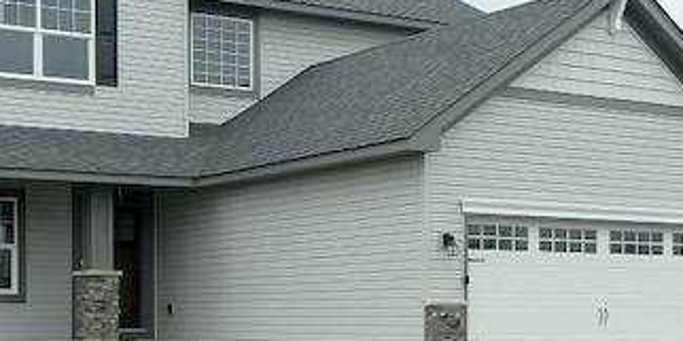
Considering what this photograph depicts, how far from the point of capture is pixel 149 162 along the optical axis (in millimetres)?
20558

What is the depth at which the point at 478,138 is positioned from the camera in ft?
58.7

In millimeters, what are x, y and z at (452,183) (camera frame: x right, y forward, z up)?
(1395, 17530, -157)

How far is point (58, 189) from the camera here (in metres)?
21.0

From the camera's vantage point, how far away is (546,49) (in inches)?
716

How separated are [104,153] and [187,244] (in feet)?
7.55

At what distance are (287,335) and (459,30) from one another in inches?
204

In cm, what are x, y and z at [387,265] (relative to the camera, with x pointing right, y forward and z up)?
(57, 1767, -120)

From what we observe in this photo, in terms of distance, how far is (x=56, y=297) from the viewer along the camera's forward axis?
20.8 metres

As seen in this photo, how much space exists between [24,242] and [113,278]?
153cm

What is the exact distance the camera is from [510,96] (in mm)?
18217

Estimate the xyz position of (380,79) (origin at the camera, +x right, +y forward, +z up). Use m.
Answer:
(0.57, 20.25, 1.33)

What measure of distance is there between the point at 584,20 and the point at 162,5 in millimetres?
6981

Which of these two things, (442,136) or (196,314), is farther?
(196,314)

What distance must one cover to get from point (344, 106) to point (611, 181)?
3848mm

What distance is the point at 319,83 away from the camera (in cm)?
2223

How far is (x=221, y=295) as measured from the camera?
2089 cm

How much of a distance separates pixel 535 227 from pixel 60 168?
661 centimetres

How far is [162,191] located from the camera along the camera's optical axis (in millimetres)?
22517
